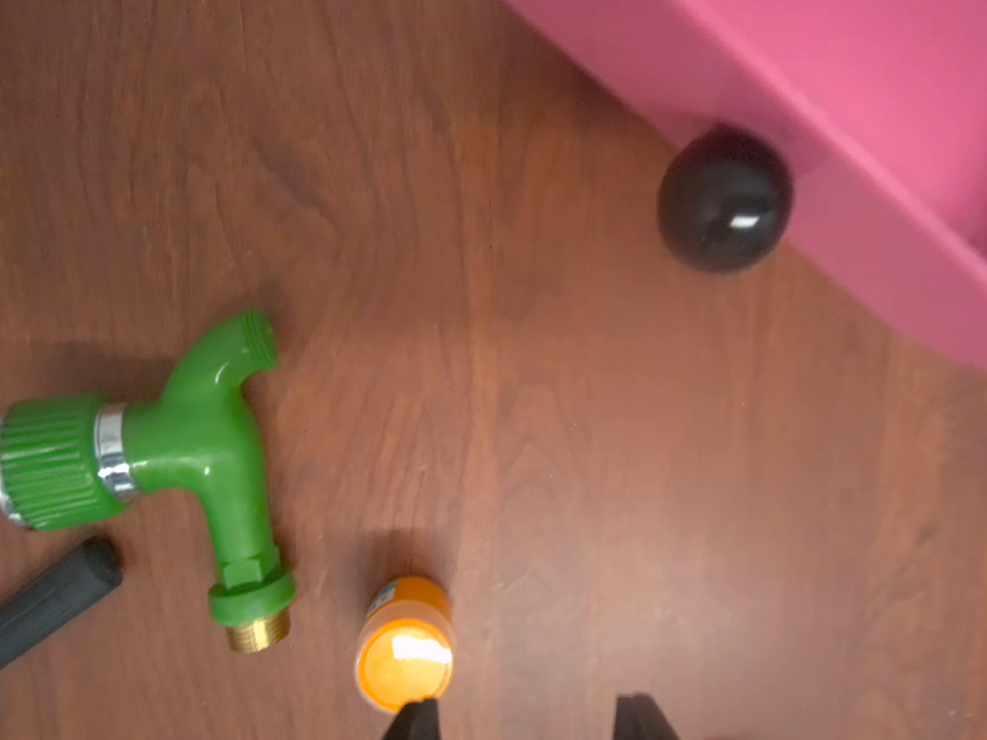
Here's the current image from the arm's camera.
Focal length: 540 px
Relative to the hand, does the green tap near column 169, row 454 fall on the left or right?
left
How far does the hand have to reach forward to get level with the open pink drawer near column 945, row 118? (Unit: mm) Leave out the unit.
93
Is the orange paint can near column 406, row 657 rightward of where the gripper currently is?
no
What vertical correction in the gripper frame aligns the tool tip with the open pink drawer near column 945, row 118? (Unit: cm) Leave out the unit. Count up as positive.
9
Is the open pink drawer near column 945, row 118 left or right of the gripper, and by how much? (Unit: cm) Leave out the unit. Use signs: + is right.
11
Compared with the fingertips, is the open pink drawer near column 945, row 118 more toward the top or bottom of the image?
top
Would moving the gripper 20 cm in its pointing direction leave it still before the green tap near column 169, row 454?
no
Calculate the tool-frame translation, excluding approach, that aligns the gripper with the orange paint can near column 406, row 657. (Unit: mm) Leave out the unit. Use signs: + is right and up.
[-43, -67]
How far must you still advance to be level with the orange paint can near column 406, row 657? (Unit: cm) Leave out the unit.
7
